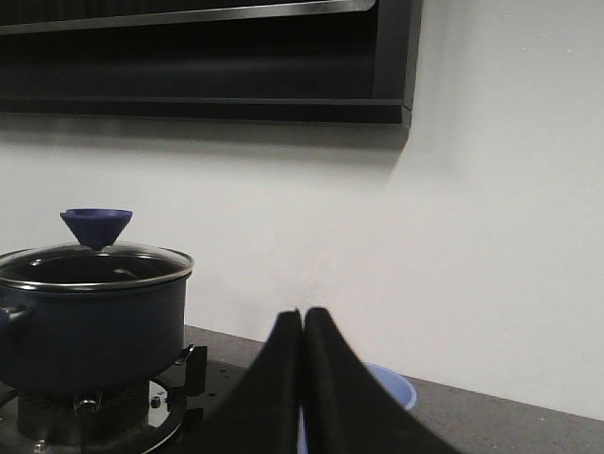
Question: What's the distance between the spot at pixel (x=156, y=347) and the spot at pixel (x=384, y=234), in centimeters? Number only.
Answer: 31.2

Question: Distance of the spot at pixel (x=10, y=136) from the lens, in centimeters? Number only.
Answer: 83.3

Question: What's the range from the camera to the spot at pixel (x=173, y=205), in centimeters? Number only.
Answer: 71.2

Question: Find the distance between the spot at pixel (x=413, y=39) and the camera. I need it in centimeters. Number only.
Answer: 51.2

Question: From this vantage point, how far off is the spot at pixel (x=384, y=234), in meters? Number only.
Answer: 0.589

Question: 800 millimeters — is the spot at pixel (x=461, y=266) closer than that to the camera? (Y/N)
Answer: Y

